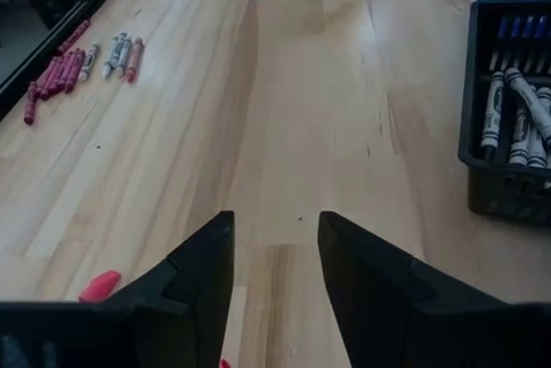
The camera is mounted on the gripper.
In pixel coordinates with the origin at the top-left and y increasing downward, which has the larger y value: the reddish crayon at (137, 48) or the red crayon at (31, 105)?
the red crayon

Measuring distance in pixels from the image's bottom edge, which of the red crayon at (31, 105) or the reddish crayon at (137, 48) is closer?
the red crayon

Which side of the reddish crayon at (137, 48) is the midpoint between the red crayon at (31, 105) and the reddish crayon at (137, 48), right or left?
left

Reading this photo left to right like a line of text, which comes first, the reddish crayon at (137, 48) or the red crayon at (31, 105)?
the red crayon

